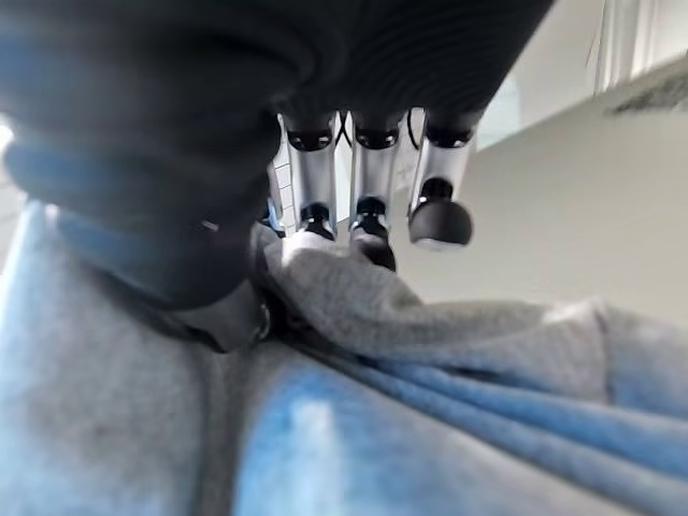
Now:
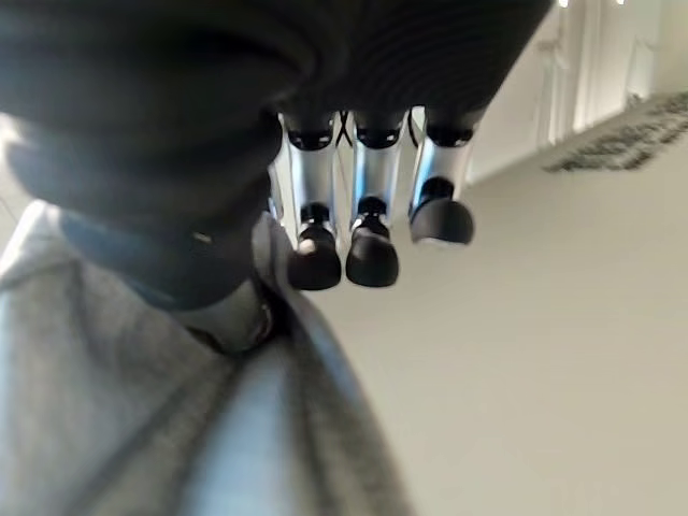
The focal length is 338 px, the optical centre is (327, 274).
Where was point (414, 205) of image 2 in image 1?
on the gripper
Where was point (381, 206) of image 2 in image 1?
on the gripper
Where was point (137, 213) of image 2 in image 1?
on the gripper
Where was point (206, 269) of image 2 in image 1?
on the gripper
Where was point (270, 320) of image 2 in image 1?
on the gripper
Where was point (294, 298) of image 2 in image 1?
on the gripper
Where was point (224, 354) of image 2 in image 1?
on the gripper
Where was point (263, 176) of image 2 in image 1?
on the gripper
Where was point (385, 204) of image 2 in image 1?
on the gripper
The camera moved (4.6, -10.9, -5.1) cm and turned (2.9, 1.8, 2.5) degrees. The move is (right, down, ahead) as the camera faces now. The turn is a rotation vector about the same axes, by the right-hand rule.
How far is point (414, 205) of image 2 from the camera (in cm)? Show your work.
Same point in image 1: it moves with the camera, so can't triangulate
Estimated depth ≈ 12.3 cm
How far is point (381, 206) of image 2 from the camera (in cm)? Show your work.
Same point in image 1: it moves with the camera, so can't triangulate
Estimated depth ≈ 15.5 cm
